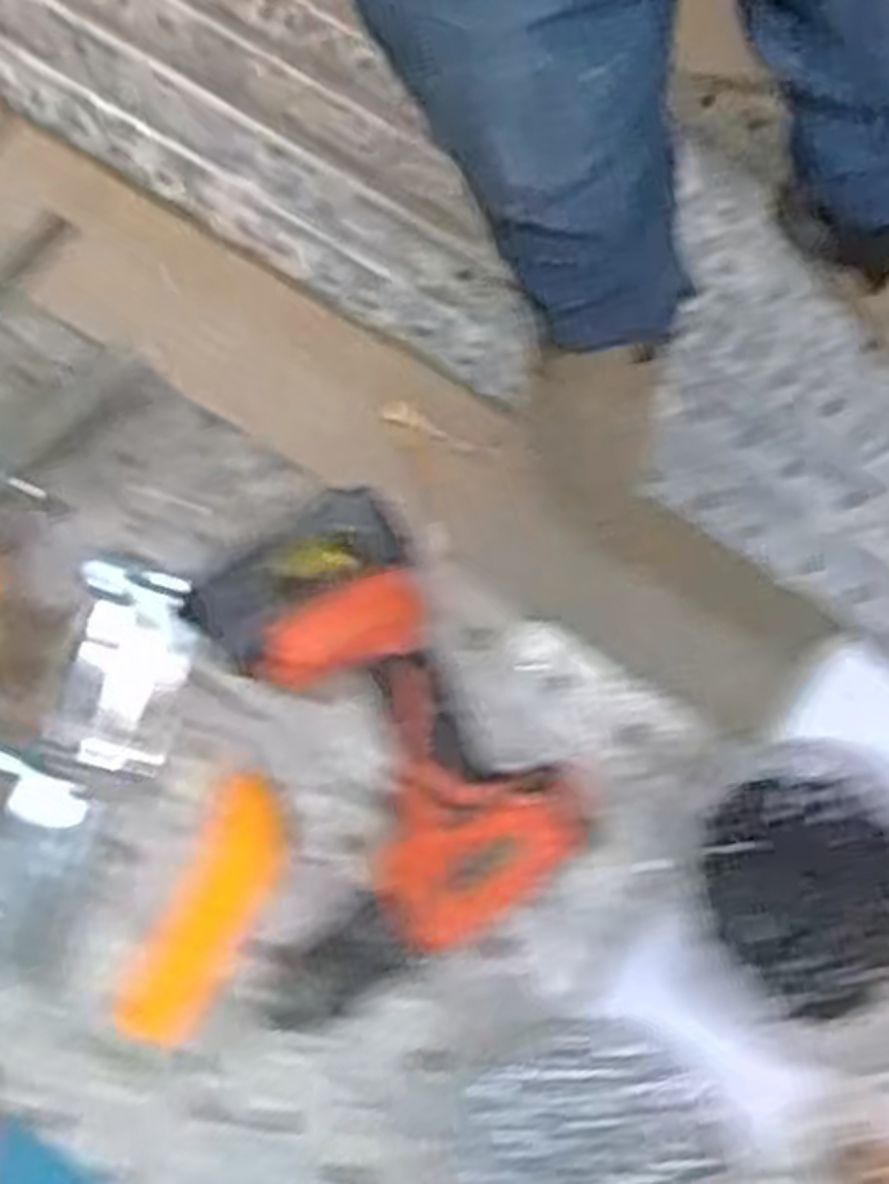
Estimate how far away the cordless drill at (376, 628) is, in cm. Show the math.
Opposite edges: (206, 573), (458, 950)
Real size across the line of sight ≈ 24.8 cm
Size in pixels = √((458 - 206)² + (950 - 573)²) = 453 px
Focal length ≈ 1400 px
Depth = focal length × real size / size in pixels = 1400 × 24.8 / 453 = 76.6 cm
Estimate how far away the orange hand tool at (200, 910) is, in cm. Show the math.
Opposite edges: (271, 783), (139, 1044)
Real size across the line of sight ≈ 16.3 cm
Size in pixels = √((271 - 139)² + (1044 - 783)²) = 292 px
Depth = focal length × real size / size in pixels = 1400 × 16.3 / 292 = 78.2 cm
